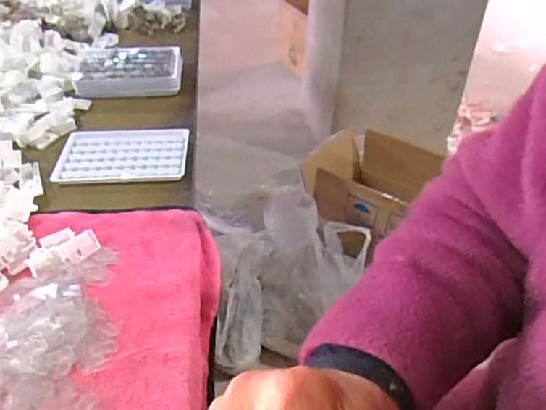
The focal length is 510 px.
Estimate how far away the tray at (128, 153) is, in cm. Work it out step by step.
Edge pixels: (58, 158), (187, 154)
Actual size: about 13.6 cm
Size in pixels = sqrt((187 - 58)^2 + (158 - 154)^2) = 129 px
Distance = focal length * actual size / size in pixels = 510 * 13.6 / 129 = 53.8 cm
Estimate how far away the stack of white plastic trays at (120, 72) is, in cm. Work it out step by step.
Edge pixels: (73, 74), (182, 70)
Actual size: about 14.3 cm
Size in pixels = sqrt((182 - 73)^2 + (74 - 70)^2) = 109 px
Distance = focal length * actual size / size in pixels = 510 * 14.3 / 109 = 66.9 cm
